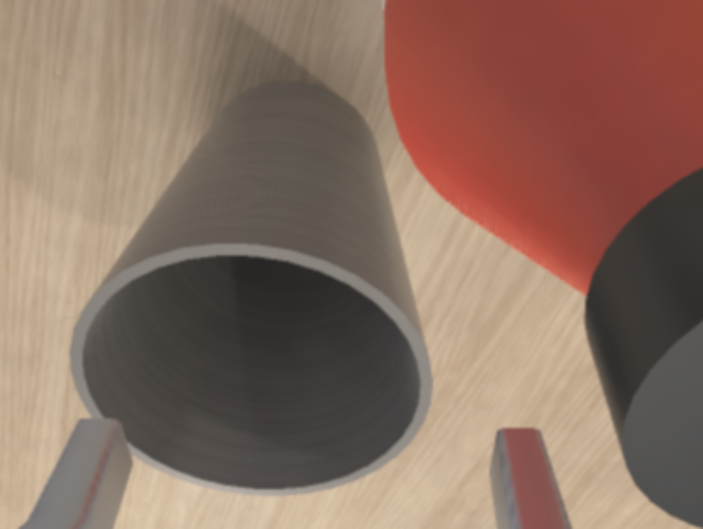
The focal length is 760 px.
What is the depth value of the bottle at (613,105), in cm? Close to 7cm.
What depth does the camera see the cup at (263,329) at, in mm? The depth is 253mm.
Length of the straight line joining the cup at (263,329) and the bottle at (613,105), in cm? I'd say 20cm.
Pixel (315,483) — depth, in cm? 21cm from the camera.
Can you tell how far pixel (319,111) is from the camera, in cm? About 24cm from the camera.
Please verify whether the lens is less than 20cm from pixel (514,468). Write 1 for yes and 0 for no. 1
